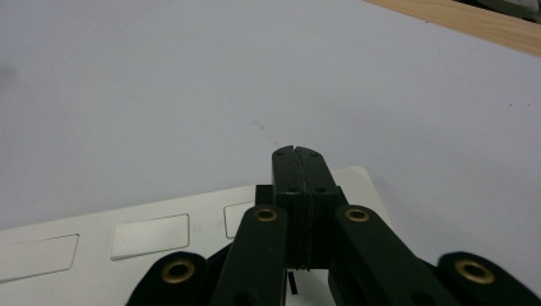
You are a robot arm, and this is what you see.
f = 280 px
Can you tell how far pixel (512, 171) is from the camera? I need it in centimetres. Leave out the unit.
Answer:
14.3
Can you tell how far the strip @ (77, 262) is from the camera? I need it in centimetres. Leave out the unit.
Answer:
10.3
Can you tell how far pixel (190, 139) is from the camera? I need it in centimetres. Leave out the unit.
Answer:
16.7
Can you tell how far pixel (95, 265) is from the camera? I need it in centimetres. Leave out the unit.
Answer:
10.2
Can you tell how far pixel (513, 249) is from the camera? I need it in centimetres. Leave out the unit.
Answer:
12.0
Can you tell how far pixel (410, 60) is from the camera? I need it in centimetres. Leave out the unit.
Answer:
20.1
